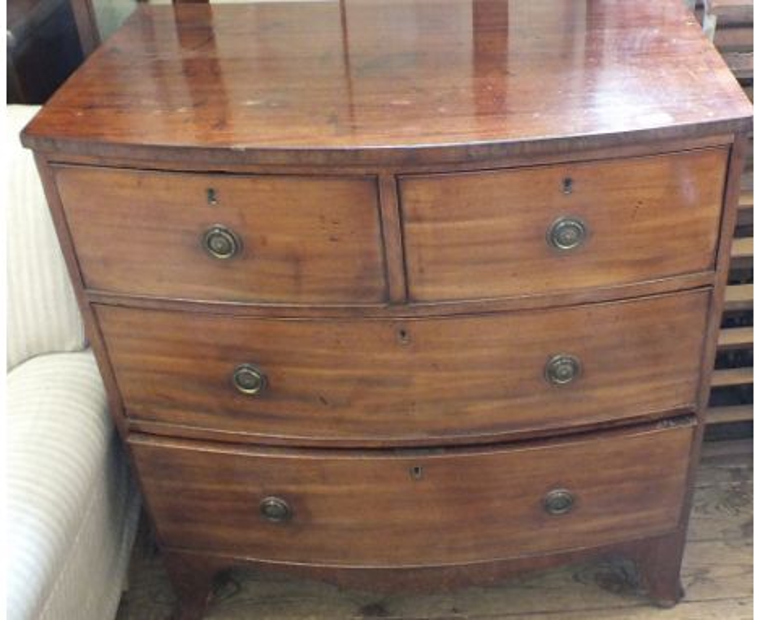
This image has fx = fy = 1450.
Query: If you measured the drawer front @ (408, 369) with a tape, what would you get along its longest side?
A: 0.5 m
B: 0.3 m
C: 0.8 m
D: 1.3 m
Result: C: 0.8 m
Query: Let me know the depth of the drawer front @ (408, 369).
A: 2.0 m
B: 0.5 m
C: 1.0 m
D: 0.3 m
Result: A: 2.0 m
